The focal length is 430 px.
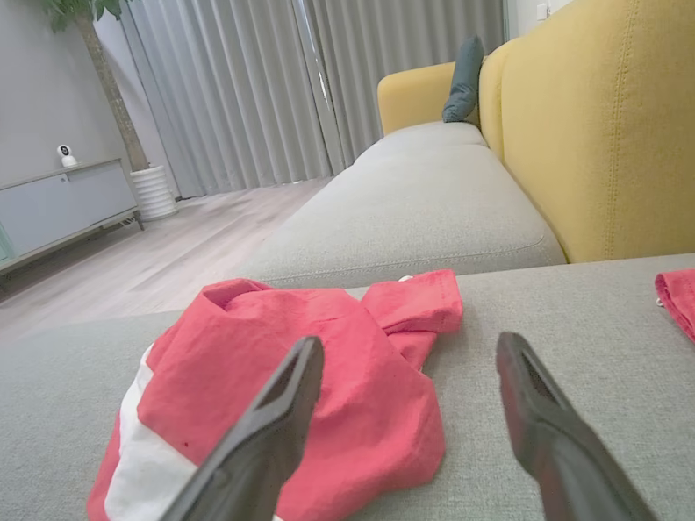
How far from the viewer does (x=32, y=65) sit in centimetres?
309.4

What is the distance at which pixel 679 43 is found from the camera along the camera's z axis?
44.3 cm

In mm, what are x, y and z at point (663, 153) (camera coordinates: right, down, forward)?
(371, -129, 478)

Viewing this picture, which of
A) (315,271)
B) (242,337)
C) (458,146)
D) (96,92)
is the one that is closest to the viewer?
(242,337)

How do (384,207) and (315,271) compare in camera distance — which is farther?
(384,207)

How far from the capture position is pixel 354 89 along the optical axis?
3.792 metres

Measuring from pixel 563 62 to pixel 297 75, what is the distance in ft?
11.443

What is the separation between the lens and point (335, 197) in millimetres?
1061

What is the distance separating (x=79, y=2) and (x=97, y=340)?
368.5cm

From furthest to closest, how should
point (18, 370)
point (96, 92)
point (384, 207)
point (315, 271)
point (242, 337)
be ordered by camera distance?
point (96, 92), point (384, 207), point (315, 271), point (18, 370), point (242, 337)

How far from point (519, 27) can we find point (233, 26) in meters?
2.267

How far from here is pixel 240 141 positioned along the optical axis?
4.122 m

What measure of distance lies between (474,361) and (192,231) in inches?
113.39

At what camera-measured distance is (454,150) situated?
147.2cm

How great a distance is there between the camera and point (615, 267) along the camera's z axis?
0.399 metres

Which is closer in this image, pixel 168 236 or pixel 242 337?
pixel 242 337

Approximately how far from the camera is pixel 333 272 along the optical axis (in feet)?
2.251

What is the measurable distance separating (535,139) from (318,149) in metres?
3.281

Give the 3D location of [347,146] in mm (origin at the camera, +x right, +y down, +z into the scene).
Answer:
(8, -993, 3965)

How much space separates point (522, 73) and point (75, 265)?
2660 millimetres

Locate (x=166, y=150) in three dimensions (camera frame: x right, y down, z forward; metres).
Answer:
(-1.622, -0.979, 4.279)

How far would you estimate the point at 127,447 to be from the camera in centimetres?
20.8

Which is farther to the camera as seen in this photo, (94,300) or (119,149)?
(119,149)
